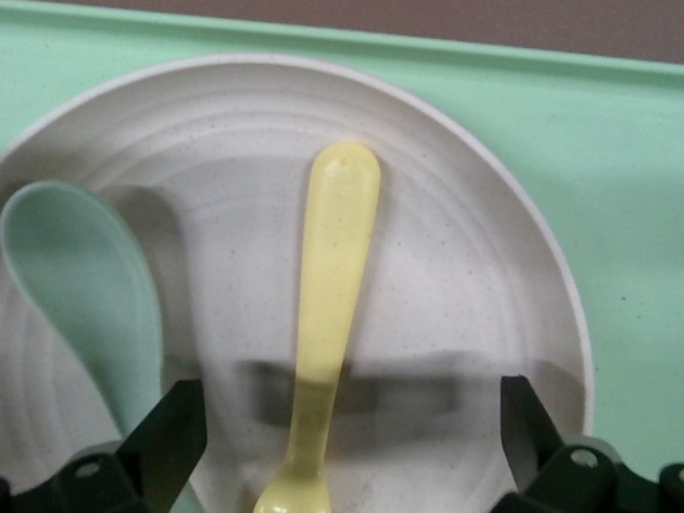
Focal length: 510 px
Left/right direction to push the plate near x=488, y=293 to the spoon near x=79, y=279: left.
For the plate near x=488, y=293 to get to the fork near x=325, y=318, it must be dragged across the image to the left.
